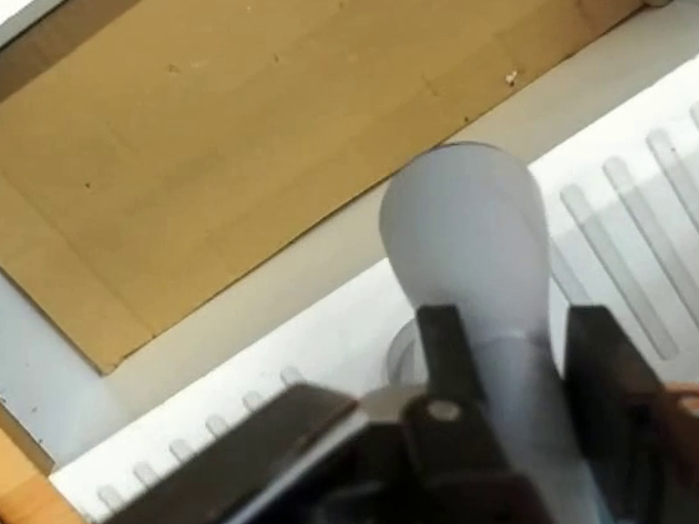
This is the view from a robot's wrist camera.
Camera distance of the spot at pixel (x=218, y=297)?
About 47.2 centimeters

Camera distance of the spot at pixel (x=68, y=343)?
About 46.8 centimeters

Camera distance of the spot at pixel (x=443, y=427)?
About 12.3 centimeters

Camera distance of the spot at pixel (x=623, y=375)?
About 14.0 centimeters

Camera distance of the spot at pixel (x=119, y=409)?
About 41.5 centimeters

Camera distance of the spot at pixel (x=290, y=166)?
About 45.4 centimeters

